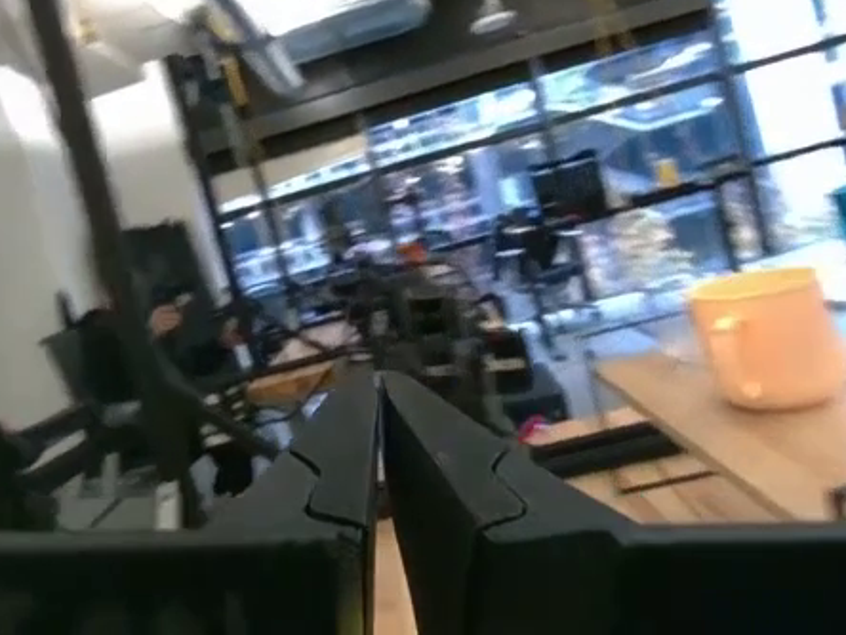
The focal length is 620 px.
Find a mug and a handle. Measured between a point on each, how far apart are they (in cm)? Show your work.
Mug: pixel (761, 313), depth ≈ 41.9 cm
Handle: pixel (726, 327), depth ≈ 42.4 cm
Gap in the image plane ≈ 2.3 cm
Depth gap = 42.4 - 41.9 = 0.5 cm
Straight-line distance = √(gap in the image plane² + depth gap²) = √(2.3² + 0.5²) = 2.4 cm
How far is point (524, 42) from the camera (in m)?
4.206
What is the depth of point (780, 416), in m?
0.431
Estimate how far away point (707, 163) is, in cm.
406.8
